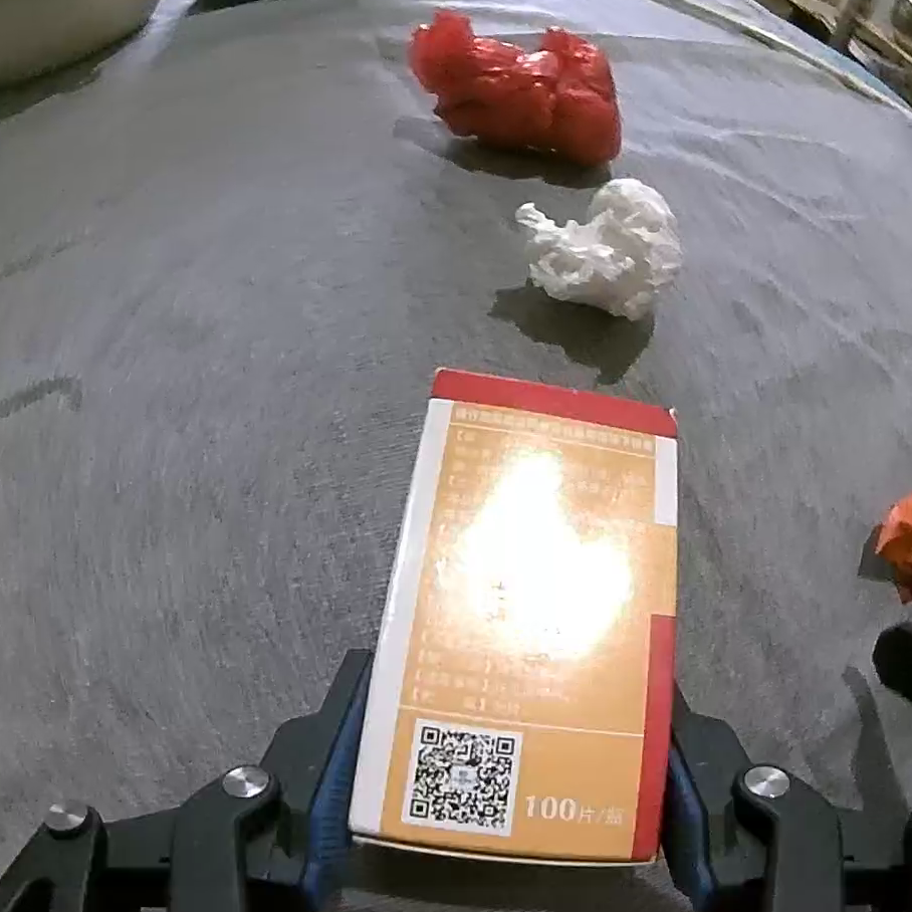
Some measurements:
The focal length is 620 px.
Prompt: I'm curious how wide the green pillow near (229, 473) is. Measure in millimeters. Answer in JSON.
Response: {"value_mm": null}

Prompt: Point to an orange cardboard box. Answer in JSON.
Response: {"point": [533, 612]}

